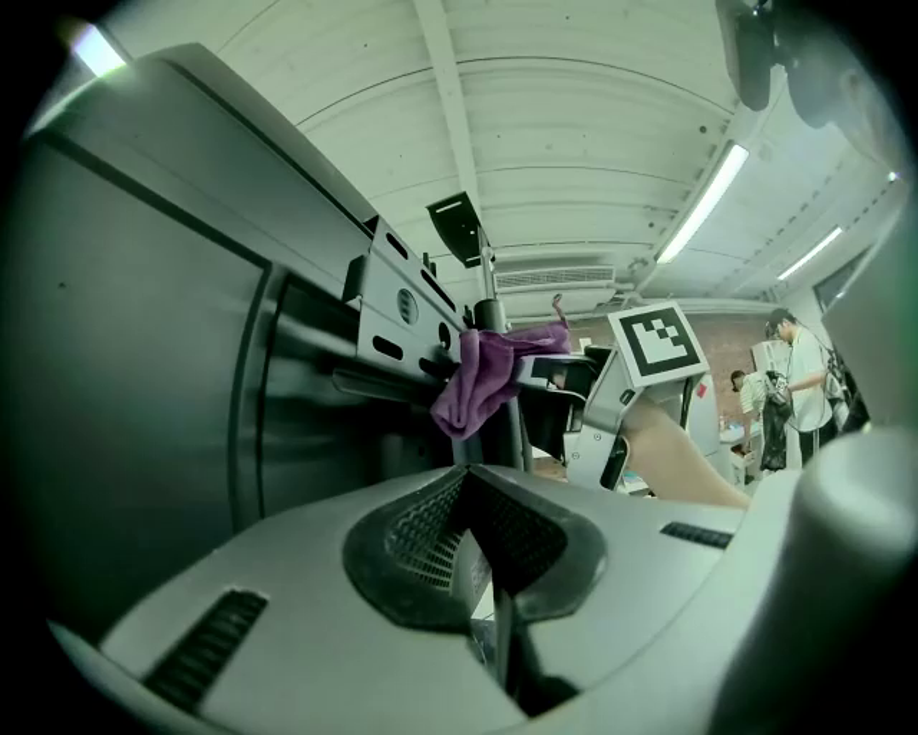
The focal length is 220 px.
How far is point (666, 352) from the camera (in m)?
0.124
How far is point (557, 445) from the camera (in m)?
0.200
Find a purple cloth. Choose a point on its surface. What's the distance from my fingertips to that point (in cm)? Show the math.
Where the fingertips would meet: at (478, 462), depth ~ 11.0 cm
Purple cloth: at (479, 386), depth ~ 20.2 cm
Ahead = object depth - fingertip depth = 20.2 - 11.0 = 9.2 cm
Right of the fingertips ~ 0.7 cm
Down from the fingertips ~ -3.0 cm
Total distance = sqrt(ahead**2 + right**2 + down**2) = sqrt(9.2**2 + 0.7**2 + (-3.0)**2) = 9.7 cm
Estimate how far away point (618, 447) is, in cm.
14.4
